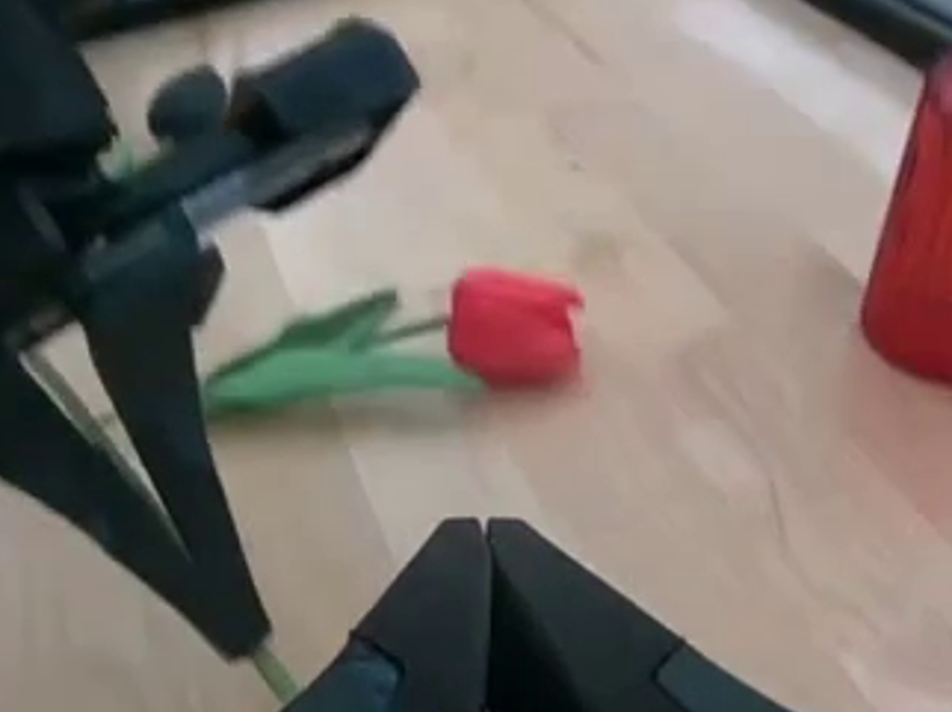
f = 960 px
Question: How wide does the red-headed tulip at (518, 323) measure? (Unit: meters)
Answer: 0.042 m

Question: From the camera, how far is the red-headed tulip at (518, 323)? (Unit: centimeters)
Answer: 30.5 cm

